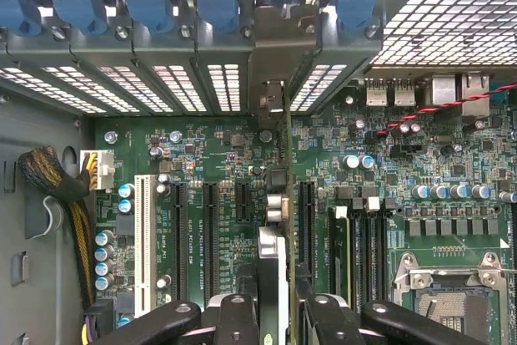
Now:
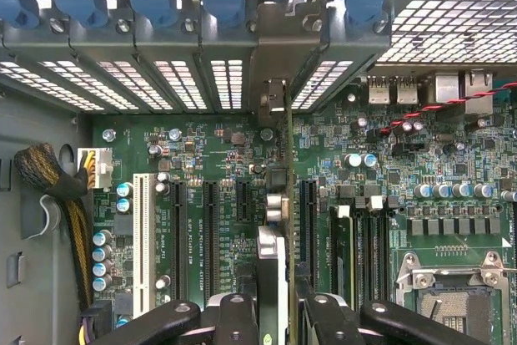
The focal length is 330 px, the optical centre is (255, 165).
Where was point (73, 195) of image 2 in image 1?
[76, 196]
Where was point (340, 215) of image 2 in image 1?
[338, 216]
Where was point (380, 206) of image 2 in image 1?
[377, 207]
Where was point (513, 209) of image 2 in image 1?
[511, 210]
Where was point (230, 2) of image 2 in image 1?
[224, 9]
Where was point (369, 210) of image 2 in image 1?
[367, 211]
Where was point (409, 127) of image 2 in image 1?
[406, 129]
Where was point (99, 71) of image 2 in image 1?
[100, 76]
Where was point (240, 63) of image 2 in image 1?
[236, 67]
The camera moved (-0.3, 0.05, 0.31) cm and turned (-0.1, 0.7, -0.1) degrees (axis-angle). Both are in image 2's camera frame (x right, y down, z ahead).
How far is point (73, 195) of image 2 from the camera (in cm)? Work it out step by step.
Same point in image 1: (76, 196)
Lens distortion: small
Corrected for the turn = (76, 196) rotated by (0.1, -0.7, 0.1) degrees = (71, 195)
Parallax in x = 71 - 73 = -2 px, too small to triangulate
Estimated depth ≈ 15.3 cm
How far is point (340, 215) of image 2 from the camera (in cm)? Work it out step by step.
Same point in image 1: (338, 216)
Lens distortion: small
Corrected for the turn = (338, 216) rotated by (0.1, -0.7, 0.1) degrees = (334, 215)
Parallax in x = 334 - 340 = -6 px, too small to triangulate
Estimated depth ≈ 19.4 cm
